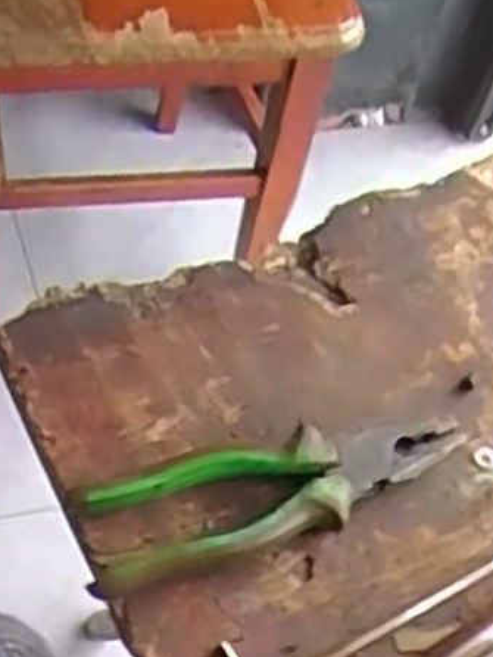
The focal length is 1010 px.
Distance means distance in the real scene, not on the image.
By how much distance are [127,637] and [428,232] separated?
30.0 centimetres

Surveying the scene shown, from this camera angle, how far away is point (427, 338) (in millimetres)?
569

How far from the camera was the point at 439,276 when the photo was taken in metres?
0.598

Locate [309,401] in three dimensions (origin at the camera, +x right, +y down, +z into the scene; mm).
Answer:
(32, 38, 529)

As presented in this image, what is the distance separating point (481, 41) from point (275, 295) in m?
1.088

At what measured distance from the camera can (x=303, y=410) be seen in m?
0.527

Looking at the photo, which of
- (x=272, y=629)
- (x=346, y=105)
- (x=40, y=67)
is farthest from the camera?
(x=346, y=105)

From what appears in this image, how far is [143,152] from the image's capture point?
154.1 centimetres

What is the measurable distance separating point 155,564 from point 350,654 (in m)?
0.097

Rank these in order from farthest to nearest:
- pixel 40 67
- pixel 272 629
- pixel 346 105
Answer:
pixel 346 105
pixel 40 67
pixel 272 629

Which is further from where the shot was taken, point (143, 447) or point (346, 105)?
point (346, 105)

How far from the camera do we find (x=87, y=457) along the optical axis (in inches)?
19.45

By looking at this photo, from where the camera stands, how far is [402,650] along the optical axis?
45.3 cm

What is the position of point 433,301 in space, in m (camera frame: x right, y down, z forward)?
(0.102, -0.013, 0.588)

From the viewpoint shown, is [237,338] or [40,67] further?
[40,67]

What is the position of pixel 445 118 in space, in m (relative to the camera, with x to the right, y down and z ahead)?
(0.290, -0.303, 1.638)

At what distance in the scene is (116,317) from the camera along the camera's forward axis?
21.49 inches

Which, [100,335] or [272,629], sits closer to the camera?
[272,629]

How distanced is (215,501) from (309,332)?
119 mm

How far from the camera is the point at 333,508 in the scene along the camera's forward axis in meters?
0.471

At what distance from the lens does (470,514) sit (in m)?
0.510

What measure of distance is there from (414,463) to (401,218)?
0.576ft

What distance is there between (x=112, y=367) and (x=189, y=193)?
68.5 centimetres
